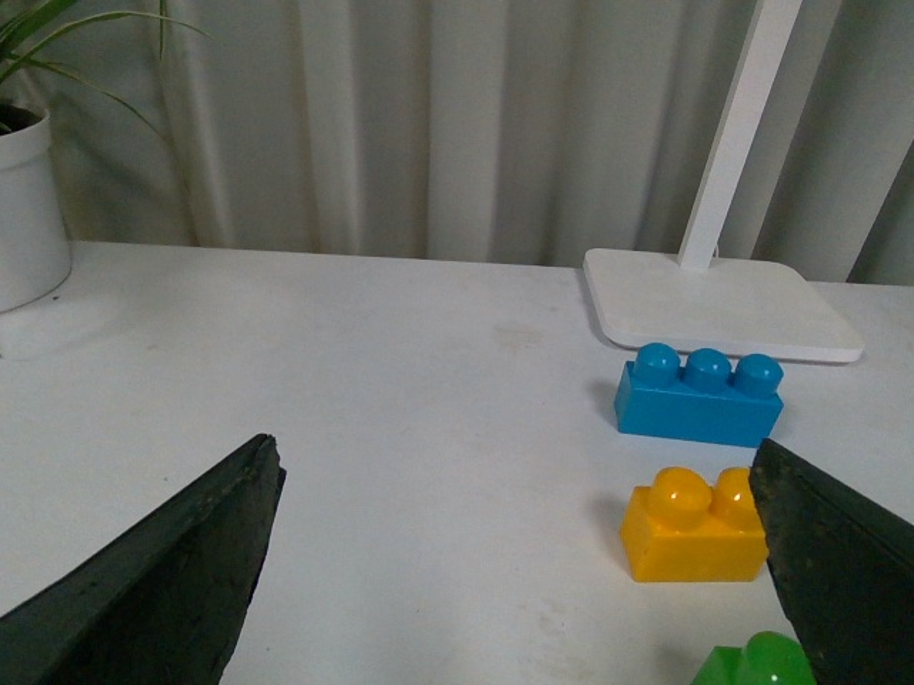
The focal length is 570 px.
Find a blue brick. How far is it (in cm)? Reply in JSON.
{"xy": [700, 398], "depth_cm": 36.5}
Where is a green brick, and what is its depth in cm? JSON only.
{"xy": [757, 664], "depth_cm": 20.7}
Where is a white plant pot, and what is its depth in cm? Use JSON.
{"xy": [29, 207], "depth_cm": 47.3}
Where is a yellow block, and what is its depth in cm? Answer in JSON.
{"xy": [696, 530], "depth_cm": 27.3}
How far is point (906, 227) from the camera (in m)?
0.62
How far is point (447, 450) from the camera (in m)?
0.37
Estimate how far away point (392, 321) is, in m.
0.50
